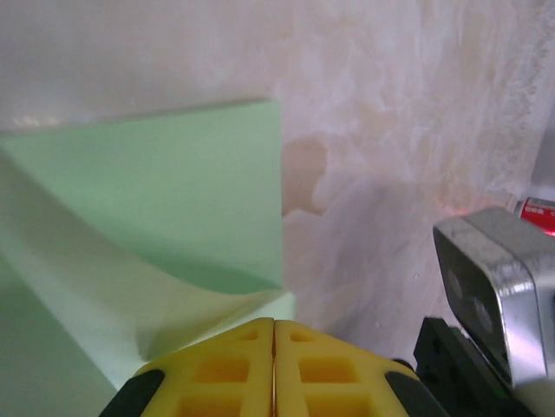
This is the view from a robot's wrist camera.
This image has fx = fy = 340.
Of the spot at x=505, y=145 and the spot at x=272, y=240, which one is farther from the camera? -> The spot at x=505, y=145.
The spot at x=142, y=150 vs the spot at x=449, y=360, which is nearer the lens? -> The spot at x=142, y=150.
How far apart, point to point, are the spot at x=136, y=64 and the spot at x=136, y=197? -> About 0.026 m.
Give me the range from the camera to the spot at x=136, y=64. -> About 0.065 m.
